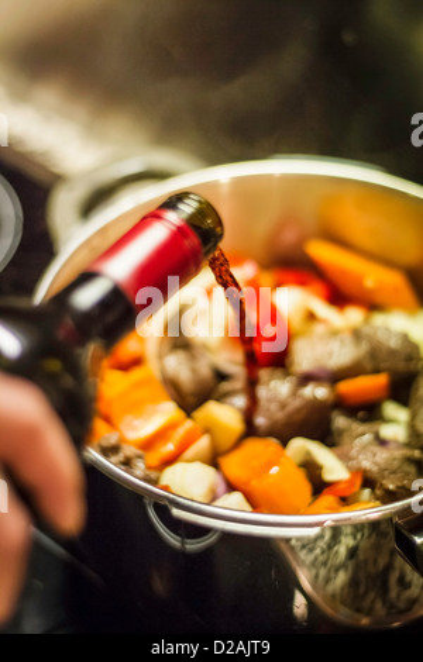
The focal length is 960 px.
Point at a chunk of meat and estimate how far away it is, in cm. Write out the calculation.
Pixel: (284, 404)
Opposite edges: (216, 389), (329, 414)
Size in the image = sqrt((329 - 216)^2 + (414 - 389)^2) = 116 px
Physical size: about 5.7 cm
Distance = focal length * physical size / size in the image = 960 * 5.7 / 116 = 47.2 cm
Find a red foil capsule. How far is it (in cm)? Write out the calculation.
Pixel: (152, 255)
Opposite edges: (88, 271), (198, 237)
Size in the image = sqrt((198 - 88)^2 + (271 - 237)^2) = 115 px
Physical size: about 4.3 cm
Distance = focal length * physical size / size in the image = 960 * 4.3 / 115 = 35.9 cm
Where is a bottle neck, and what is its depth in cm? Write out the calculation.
Pixel: (140, 271)
Opposite edges: (64, 335), (212, 207)
Size in the image = sqrt((212 - 64)^2 + (335 - 207)^2) = 196 px
Physical size: about 7.4 cm
Distance = focal length * physical size / size in the image = 960 * 7.4 / 196 = 36.2 cm
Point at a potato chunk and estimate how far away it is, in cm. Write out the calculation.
Pixel: (220, 424)
Opposite edges: (203, 404), (236, 442)
Size in the image = sqrt((236 - 203)^2 + (442 - 404)^2) = 50 px
Physical size: about 2.4 cm
Distance = focal length * physical size / size in the image = 960 * 2.4 / 50 = 46.1 cm
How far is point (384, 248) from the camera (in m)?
0.54
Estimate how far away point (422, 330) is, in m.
0.53
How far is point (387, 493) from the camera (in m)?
0.44
